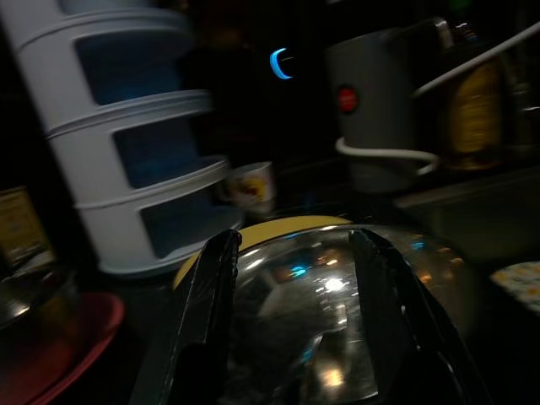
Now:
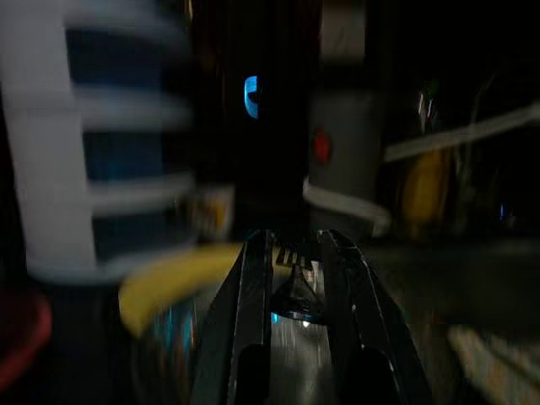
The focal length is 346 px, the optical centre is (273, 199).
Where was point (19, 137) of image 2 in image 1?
[65, 160]
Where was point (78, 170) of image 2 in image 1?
[118, 177]
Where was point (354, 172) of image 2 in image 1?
[386, 115]
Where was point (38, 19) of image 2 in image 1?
[49, 51]
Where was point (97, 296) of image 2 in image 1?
[161, 285]
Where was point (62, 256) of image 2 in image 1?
[126, 256]
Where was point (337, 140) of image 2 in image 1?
[360, 87]
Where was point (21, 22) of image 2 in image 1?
[38, 58]
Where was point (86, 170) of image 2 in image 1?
[125, 176]
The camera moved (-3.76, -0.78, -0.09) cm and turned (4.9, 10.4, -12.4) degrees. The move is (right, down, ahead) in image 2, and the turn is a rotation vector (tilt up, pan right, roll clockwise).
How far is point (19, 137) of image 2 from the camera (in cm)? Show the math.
Same point in image 1: (65, 160)
Lens distortion: small
Corrected for the turn = (65, 160) rotated by (-4.9, -10.4, 12.4) degrees = (-16, 130)
Shift in x = -16 − 19 = -35 px
Pixels from centre = -16 − 273 = -289 px
Depth = (focal length × move right − pixels from centre × move ahead) / shift = (346 × (-3.76) − (-289) × (-0.09)) / (-35) = (-1300.96 − 26.01) / (-35) = -1326.97 / (-35) = 37.9 cm
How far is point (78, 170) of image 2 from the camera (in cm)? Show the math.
Same point in image 1: (118, 177)
Lens distortion: small
Corrected for the turn = (118, 177) rotated by (-4.9, -10.4, 12.4) degrees = (43, 162)
Shift in x = 43 − 78 = -35 px
Pixels from centre = 43 − 273 = -230 px
Depth = (focal length × move right − pixels from centre × move ahead) / shift = (346 × (-3.76) − (-230) × (-0.09)) / (-35) = (-1300.96 − 20.7) / (-35) = -1321.66 / (-35) = 37.8 cm
